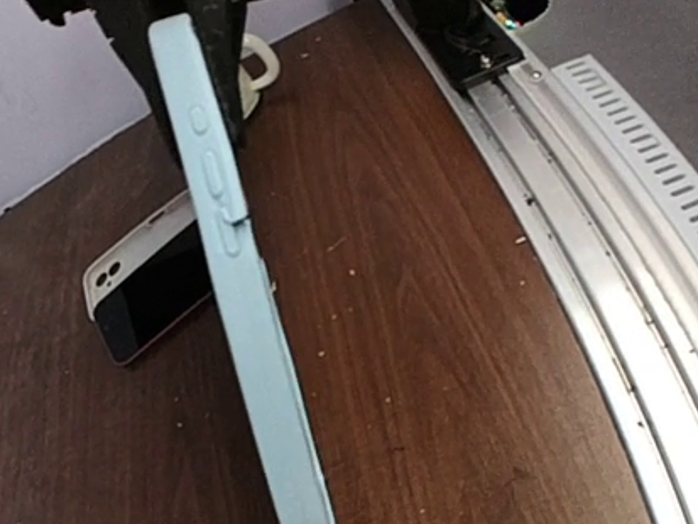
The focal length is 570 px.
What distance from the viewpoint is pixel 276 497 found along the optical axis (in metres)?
0.13

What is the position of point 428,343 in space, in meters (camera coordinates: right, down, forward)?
(0.050, 0.050, 0.349)

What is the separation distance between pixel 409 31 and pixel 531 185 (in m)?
0.26

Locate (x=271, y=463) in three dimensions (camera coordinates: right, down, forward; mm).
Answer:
(-18, 47, 127)

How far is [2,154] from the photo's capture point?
28.96 inches

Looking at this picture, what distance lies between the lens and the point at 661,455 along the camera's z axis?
0.852 feet

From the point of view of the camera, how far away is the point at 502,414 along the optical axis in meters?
0.30

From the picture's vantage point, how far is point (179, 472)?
36.4 cm

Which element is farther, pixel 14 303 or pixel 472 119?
pixel 14 303

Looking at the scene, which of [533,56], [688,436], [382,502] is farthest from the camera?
[533,56]

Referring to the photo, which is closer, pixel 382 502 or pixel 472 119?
pixel 382 502

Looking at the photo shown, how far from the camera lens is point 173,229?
1.686ft

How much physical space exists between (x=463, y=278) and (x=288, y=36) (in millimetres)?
430

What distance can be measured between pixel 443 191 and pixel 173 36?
1.005 ft

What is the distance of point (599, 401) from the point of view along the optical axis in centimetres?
28.7

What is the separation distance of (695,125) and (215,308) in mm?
392

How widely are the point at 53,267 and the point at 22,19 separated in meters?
0.33

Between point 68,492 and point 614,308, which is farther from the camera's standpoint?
point 68,492

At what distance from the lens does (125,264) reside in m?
0.52

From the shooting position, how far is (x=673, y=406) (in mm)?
268

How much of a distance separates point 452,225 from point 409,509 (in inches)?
7.65

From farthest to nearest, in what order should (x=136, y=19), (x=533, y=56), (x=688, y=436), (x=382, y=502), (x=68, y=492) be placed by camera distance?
(x=533, y=56), (x=68, y=492), (x=382, y=502), (x=688, y=436), (x=136, y=19)

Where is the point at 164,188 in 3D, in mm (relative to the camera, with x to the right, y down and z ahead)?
(-190, -79, 568)
